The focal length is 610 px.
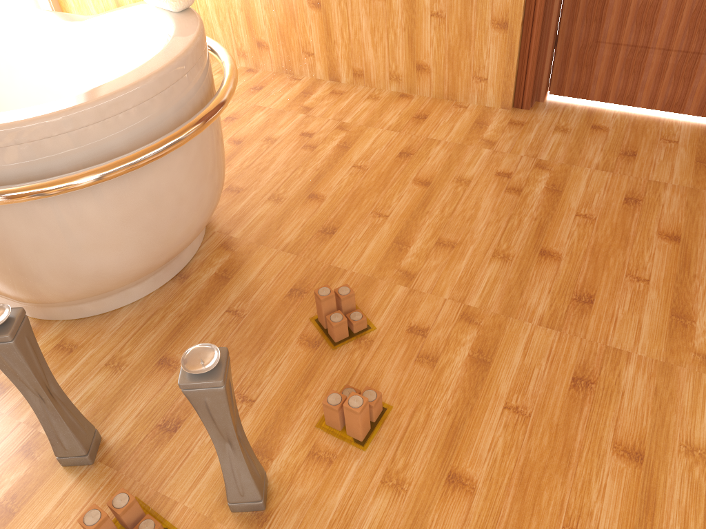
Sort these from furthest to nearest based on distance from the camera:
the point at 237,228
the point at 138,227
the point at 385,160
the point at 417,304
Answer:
1. the point at 385,160
2. the point at 237,228
3. the point at 417,304
4. the point at 138,227

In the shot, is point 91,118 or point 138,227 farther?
point 138,227

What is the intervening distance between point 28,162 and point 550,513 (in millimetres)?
1356

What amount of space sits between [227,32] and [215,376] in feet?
7.93

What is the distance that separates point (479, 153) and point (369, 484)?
4.68 feet

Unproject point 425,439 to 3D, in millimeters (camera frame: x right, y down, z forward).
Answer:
(172, 413, 1444)

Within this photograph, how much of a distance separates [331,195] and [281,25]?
3.61 ft

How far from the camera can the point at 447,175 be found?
2258 mm

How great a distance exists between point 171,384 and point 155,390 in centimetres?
4

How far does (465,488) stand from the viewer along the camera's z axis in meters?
1.34

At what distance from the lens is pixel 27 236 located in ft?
4.82

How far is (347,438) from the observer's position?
1.46 m

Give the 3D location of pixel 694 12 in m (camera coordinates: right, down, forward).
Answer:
(1.23, -0.91, 2.21)

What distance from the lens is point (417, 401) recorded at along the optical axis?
1.52 meters

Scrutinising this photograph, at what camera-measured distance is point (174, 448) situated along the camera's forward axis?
147 centimetres

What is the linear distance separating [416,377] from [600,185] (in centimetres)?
107

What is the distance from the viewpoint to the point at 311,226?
82.0 inches

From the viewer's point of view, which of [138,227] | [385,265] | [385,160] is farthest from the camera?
[385,160]

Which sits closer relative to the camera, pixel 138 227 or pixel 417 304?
pixel 138 227

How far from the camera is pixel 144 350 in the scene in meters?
1.71

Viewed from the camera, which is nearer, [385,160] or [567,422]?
[567,422]

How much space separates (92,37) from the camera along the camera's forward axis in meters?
1.98

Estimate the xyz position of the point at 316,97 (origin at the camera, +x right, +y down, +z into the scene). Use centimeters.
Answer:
(-17, -76, 280)
